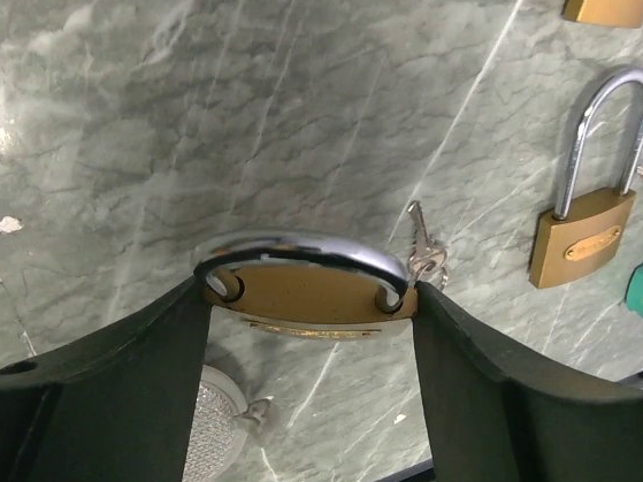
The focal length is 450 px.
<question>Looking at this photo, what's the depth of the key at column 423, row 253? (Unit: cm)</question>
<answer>approximately 21.3 centimetres</answer>
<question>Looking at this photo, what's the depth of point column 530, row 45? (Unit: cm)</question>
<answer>approximately 17.1 centimetres</answer>
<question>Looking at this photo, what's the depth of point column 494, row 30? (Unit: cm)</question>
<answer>approximately 16.2 centimetres</answer>
